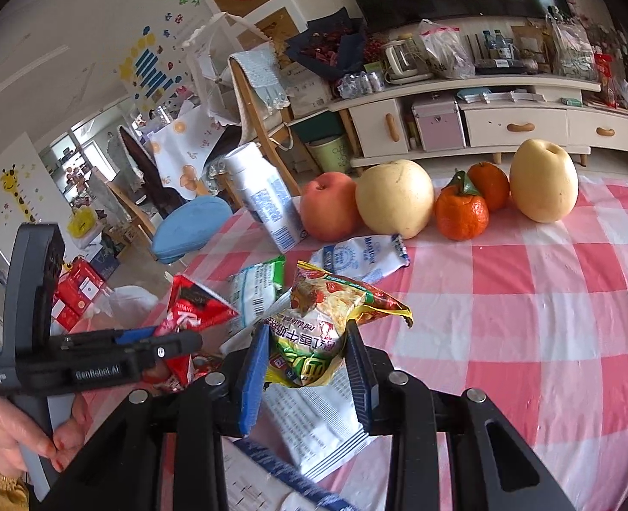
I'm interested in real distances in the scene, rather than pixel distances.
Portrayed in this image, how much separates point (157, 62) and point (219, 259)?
2388 millimetres

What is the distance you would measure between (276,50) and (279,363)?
5.630 feet

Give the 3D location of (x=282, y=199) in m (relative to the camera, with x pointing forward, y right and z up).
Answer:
(0.293, -0.035, 0.064)

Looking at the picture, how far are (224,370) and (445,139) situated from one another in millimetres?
1259

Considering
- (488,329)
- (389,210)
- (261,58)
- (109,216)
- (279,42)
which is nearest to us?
(488,329)

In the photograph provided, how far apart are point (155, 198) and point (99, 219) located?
6.226ft

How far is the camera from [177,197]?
1.454 meters

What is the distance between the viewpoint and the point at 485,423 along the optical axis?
0.051 metres

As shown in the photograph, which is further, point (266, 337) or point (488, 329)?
point (488, 329)

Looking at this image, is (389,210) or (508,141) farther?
(508,141)

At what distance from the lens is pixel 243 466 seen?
116mm

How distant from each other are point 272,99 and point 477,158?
106.9cm

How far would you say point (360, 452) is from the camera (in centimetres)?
12.7

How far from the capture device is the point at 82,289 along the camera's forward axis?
204.9cm

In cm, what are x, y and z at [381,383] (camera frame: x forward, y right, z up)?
(7.6, 2.2, -4.1)

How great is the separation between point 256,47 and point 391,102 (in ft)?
3.014

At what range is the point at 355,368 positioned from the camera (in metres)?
0.089

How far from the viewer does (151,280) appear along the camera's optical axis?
168.8 centimetres

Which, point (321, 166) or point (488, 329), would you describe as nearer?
point (488, 329)

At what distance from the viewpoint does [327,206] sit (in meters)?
0.266

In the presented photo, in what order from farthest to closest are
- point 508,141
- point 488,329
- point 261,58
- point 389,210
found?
point 261,58, point 508,141, point 389,210, point 488,329

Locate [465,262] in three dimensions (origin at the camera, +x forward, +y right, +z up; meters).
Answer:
(0.202, 0.133, -0.006)

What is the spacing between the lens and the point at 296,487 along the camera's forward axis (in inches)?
3.88
